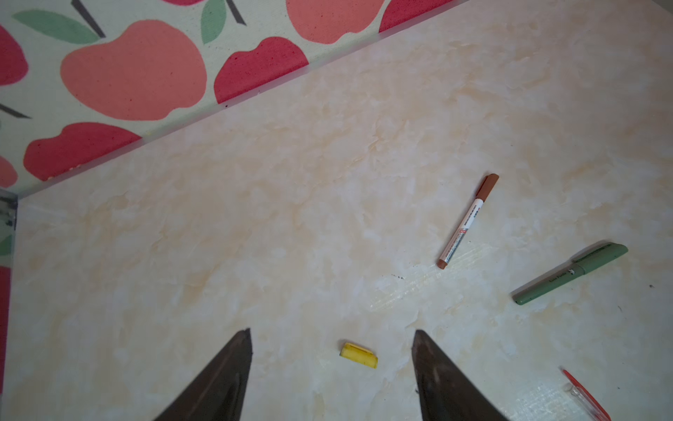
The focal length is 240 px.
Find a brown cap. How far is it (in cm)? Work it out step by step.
Pixel: (489, 181)
Endpoints: (479, 198), (494, 173)
Apparent size = sqrt((494 - 479)^2 + (198 - 173)^2) = 29 px
True size: about 4.0 cm
Distance from the camera = focal length * true size / apparent size = 240 * 4.0 / 29 = 33.1 cm
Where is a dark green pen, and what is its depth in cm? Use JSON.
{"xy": [611, 250], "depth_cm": 27.0}
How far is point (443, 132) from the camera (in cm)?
35.7
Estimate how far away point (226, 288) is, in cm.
31.3
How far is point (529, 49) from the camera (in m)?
0.391
